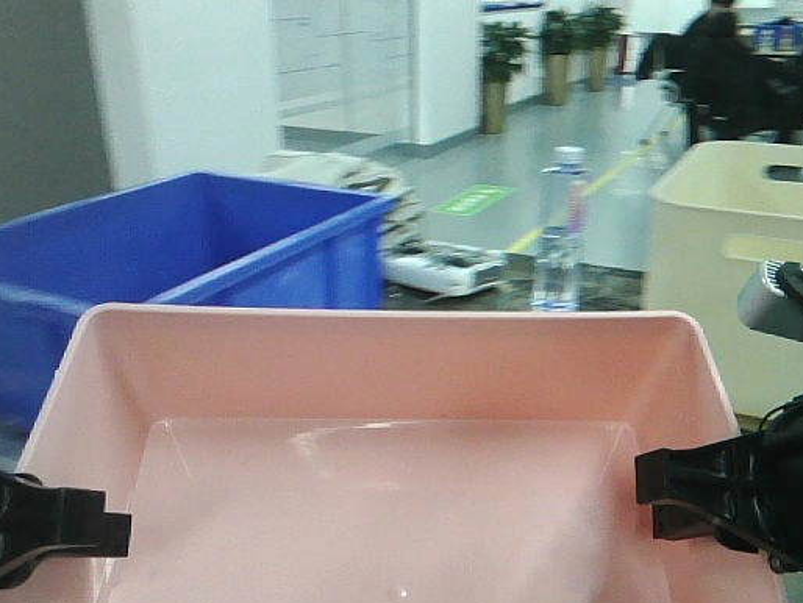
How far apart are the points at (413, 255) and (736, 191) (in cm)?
47.9
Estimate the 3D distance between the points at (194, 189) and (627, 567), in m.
0.965
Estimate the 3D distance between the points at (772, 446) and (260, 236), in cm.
100.0
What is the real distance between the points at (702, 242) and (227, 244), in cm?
76.5
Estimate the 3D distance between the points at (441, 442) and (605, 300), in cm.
74.8
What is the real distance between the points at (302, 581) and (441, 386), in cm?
13.4
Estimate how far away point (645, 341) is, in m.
0.428
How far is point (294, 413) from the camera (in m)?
0.469
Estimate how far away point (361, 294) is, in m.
1.028
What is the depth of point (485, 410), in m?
0.475
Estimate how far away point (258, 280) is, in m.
0.815
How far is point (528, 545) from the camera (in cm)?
43.4
